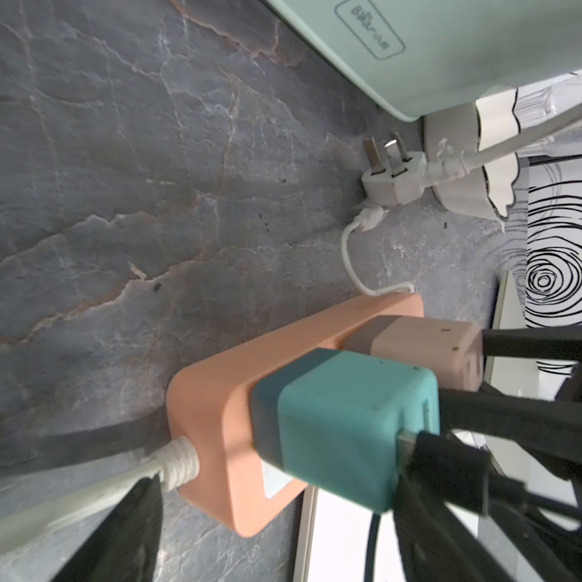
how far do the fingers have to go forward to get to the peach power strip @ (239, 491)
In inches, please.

0.5in

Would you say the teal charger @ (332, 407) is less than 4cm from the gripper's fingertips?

Yes

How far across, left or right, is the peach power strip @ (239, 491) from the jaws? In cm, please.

Left by 1.1cm

